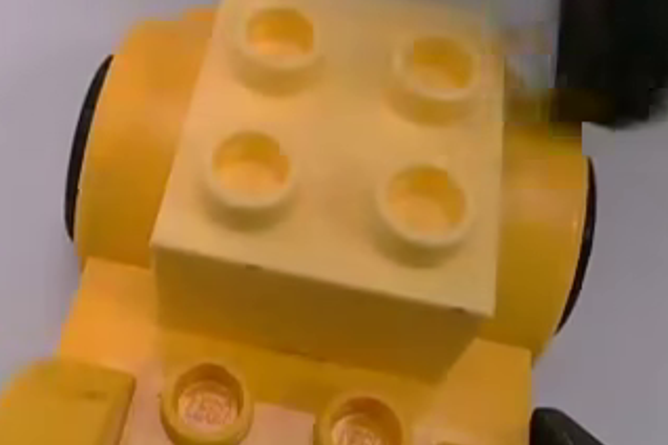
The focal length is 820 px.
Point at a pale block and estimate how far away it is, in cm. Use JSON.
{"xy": [328, 156], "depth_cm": 7.6}
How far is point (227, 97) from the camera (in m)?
0.08
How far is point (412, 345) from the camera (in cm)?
7.7
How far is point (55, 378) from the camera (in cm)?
7.8
